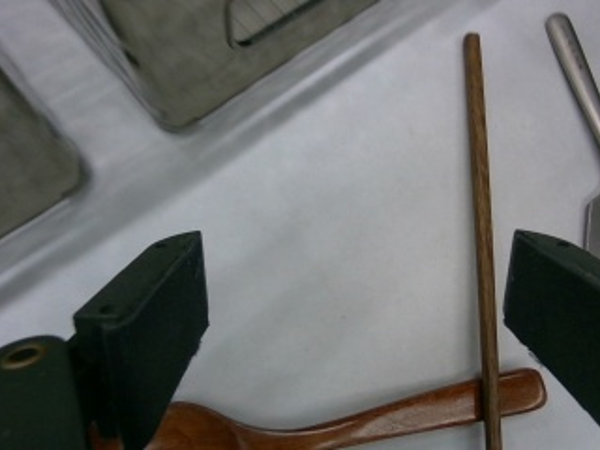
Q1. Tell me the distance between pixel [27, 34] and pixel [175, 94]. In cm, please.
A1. 9

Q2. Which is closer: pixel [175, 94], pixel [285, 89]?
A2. pixel [175, 94]

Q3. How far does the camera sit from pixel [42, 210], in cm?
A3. 16

